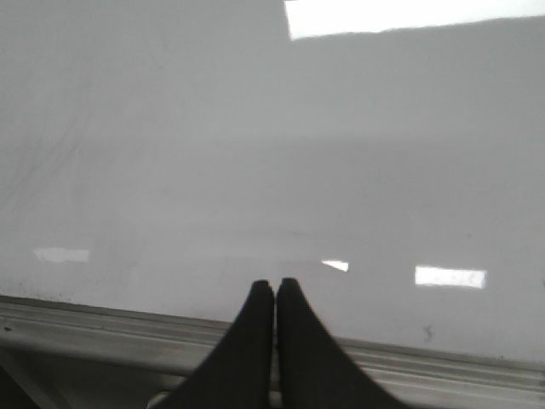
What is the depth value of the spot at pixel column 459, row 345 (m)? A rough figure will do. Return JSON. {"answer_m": 0.15}
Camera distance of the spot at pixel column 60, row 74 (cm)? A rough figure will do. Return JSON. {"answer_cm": 19}
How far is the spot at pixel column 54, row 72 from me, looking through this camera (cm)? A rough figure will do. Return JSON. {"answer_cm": 19}
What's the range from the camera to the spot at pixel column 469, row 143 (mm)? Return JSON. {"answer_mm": 162}
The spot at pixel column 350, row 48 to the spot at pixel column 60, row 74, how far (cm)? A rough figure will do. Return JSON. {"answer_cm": 13}
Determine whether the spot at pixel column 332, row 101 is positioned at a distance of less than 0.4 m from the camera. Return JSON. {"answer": true}
